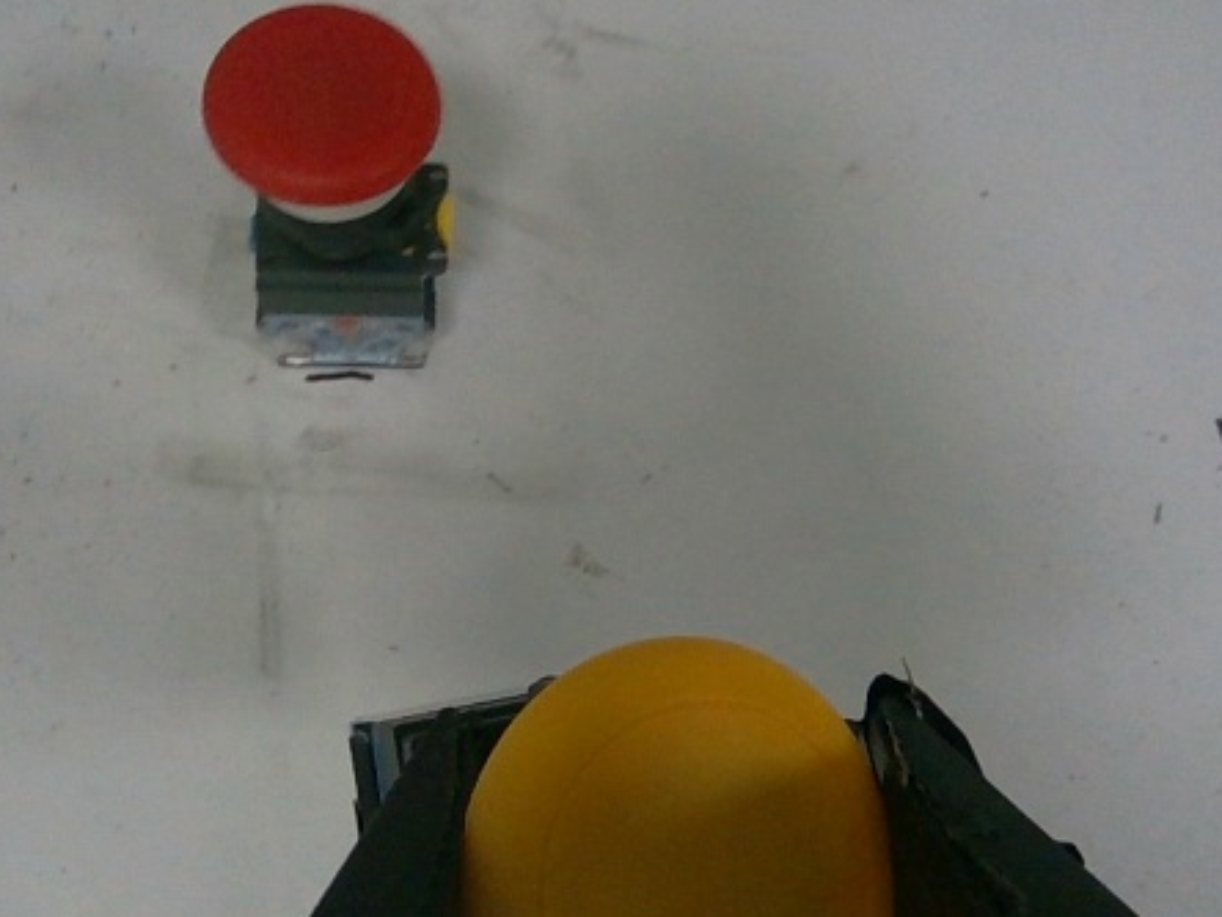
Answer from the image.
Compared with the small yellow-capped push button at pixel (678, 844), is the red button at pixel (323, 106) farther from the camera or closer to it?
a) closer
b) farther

b

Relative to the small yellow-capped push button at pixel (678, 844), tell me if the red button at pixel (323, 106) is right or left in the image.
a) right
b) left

b

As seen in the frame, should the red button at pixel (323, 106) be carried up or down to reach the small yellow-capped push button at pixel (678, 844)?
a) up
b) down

b

